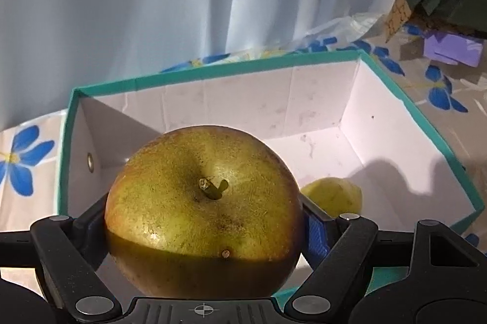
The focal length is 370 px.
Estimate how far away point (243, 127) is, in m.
0.384
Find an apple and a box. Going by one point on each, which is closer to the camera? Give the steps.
Apple: pixel (202, 216), depth: about 10.0 cm
Box: pixel (328, 112), depth: about 39.6 cm
Depths: 10.0 < 39.6
Answer: apple
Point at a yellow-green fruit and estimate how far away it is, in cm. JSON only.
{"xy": [339, 197], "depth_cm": 27.7}
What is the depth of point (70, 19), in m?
0.391
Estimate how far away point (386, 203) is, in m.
0.331
